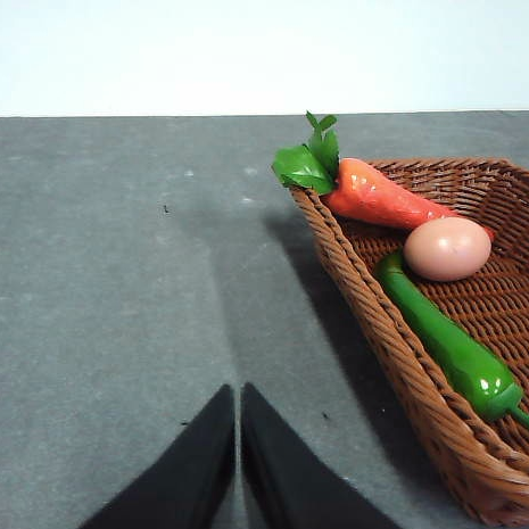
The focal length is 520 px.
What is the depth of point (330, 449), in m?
0.26
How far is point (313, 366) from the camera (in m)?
0.31
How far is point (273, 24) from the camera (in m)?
0.70
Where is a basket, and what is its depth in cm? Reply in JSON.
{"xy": [527, 304], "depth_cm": 34.9}
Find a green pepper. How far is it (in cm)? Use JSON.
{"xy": [476, 372], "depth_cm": 24.6}
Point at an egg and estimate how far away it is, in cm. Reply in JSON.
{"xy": [446, 249], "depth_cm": 34.4}
